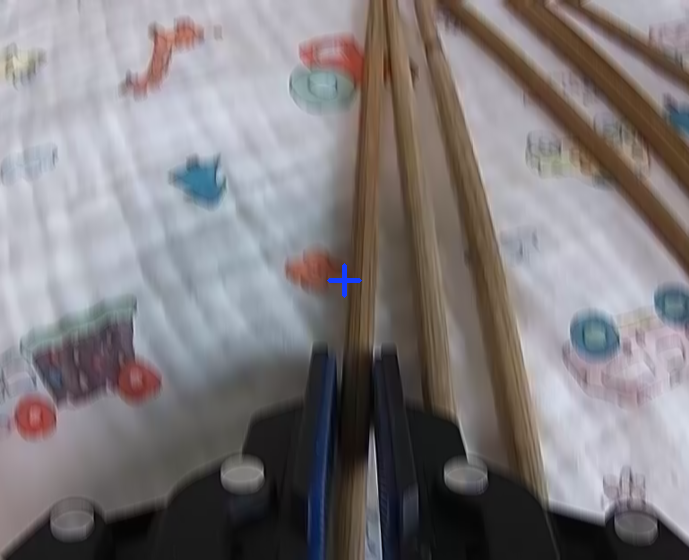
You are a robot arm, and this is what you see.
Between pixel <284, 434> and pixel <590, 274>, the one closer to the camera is pixel <284, 434>.
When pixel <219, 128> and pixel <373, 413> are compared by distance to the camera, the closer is pixel <373, 413>.
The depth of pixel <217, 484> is 7.9 cm.
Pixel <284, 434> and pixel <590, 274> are 9.6 cm apart.
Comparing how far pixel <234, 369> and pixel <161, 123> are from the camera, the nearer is pixel <234, 369>.
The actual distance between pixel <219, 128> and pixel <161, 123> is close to 2.0 cm.
